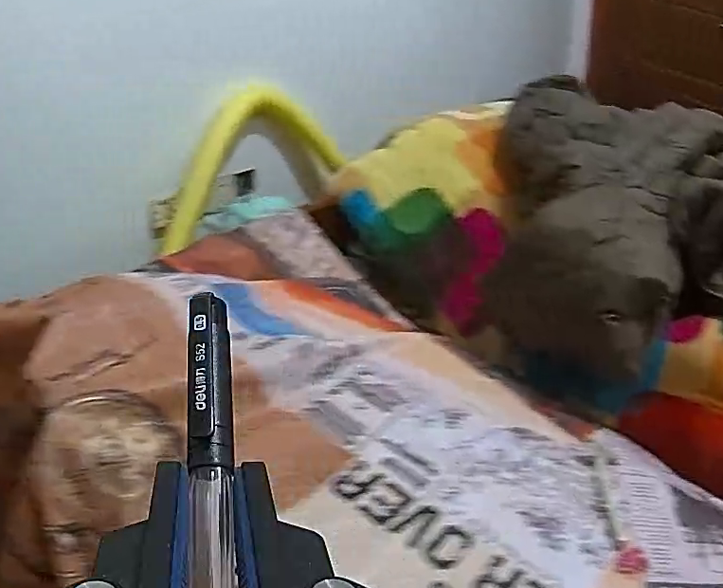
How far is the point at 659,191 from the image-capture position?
56.9cm

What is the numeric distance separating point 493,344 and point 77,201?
0.957 meters

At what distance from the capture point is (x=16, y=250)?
111.0 cm

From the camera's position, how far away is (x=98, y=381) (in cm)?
45.4

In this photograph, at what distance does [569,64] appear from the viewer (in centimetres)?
272.9

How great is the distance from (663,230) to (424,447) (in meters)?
0.327

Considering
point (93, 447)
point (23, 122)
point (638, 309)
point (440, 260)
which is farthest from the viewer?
point (23, 122)

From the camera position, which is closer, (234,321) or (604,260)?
(604,260)

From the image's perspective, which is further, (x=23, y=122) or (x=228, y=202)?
(x=228, y=202)

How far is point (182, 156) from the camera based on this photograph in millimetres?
1338

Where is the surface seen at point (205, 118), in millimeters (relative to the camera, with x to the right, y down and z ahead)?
(-362, -432, 1341)

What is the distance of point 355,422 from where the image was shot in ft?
1.673

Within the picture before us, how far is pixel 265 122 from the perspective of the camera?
1471 millimetres

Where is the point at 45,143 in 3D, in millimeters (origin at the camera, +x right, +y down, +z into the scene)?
(-642, -330, 1065)

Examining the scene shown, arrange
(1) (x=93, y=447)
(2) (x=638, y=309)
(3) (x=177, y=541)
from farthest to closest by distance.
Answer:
(2) (x=638, y=309), (1) (x=93, y=447), (3) (x=177, y=541)

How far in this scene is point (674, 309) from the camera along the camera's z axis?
1.982 ft

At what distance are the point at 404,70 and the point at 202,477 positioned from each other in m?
1.879

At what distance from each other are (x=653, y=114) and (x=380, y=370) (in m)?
0.492

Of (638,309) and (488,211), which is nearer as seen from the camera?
(638,309)

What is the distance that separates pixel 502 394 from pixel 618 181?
0.255 meters

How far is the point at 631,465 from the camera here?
48.9 cm

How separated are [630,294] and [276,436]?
0.346 meters

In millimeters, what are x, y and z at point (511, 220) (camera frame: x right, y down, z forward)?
(212, -102, 794)
